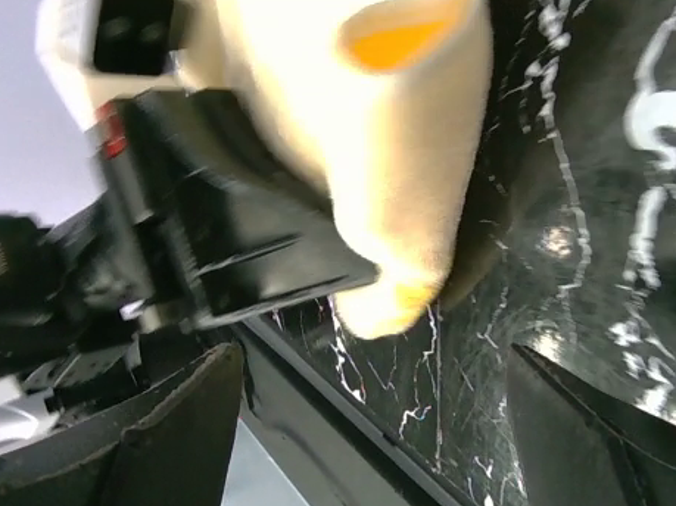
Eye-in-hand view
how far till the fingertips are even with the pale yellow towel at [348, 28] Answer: Around 5.8 centimetres.
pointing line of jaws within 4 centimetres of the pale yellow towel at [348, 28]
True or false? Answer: False.
